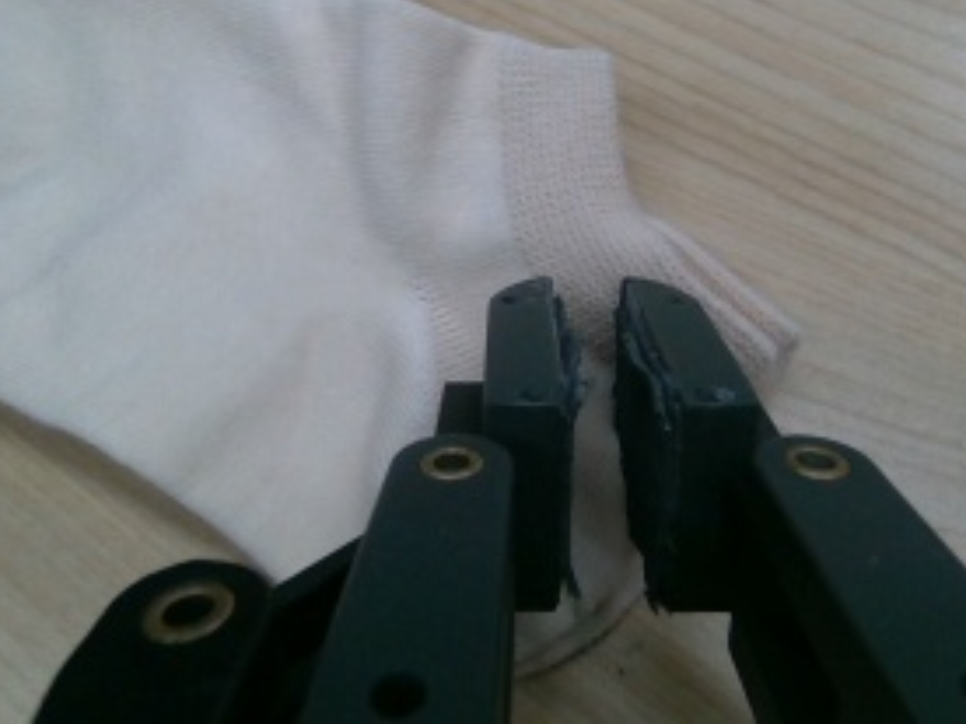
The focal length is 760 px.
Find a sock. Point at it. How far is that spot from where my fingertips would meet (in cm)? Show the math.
Where the fingertips would meet: at (586, 362), depth ≈ 11.2 cm
Sock: at (187, 218), depth ≈ 11.9 cm
Ahead = object depth - fingertip depth = 11.9 - 11.2 = 0.7 cm
Right of the fingertips ≈ -6.2 cm
Down from the fingertips ≈ -2.2 cm
Total distance = sqrt(ahead^2 + right^2 + down^2) = sqrt(0.7^2 + (-6.2)^2 + (-2.2)^2) = 6.6 cm
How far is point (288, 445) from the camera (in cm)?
10.0
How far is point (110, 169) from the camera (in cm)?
12.7
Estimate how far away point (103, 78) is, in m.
0.135
